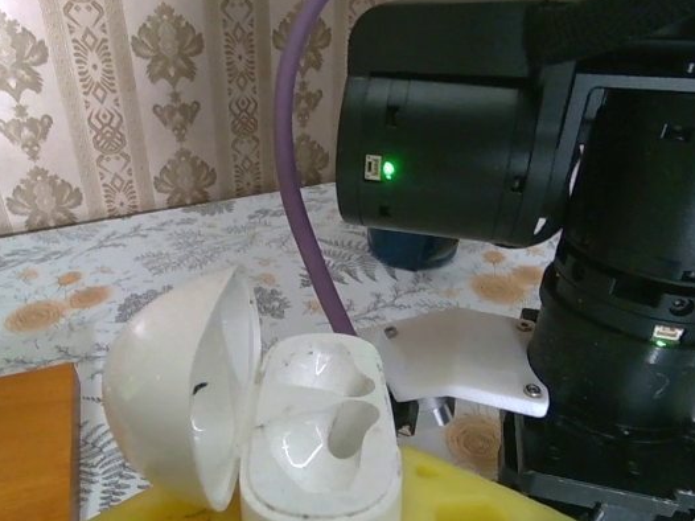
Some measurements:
### Along its longest axis, how long is the lid?
(A) 9.4 cm
(B) 3.0 cm
(C) 5.3 cm
(B) 3.0 cm

### Across, is the lid bigger than 4 cm?
(A) No
(B) Yes
(A) No

### For this image, determine the depth of the white charging case.
(A) 6.8 cm
(B) 32.2 cm
(C) 14.8 cm
(A) 6.8 cm

### Give me the range from the camera to the lid.
(A) 21.7 cm
(B) 6.0 cm
(C) 14.1 cm
(D) 9.2 cm
(B) 6.0 cm

### How far from the lid at [181, 366] is the white charging case at [295, 426]?
1.8 cm

